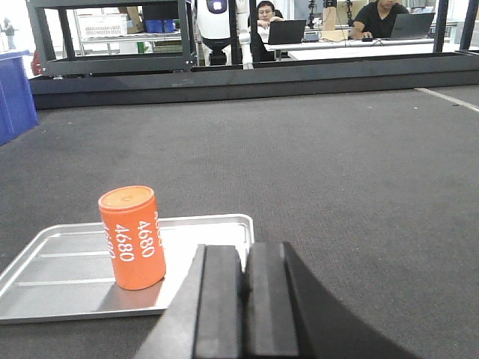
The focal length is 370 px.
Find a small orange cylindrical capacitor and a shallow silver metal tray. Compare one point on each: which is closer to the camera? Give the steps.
Small orange cylindrical capacitor: at (131, 238), depth ~ 30.4 cm
Shallow silver metal tray: at (52, 280), depth ~ 34.2 cm
Comparison: 30.4 < 34.2
Answer: small orange cylindrical capacitor
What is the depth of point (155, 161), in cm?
61.8
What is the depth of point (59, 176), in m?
0.579
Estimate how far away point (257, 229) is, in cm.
40.9
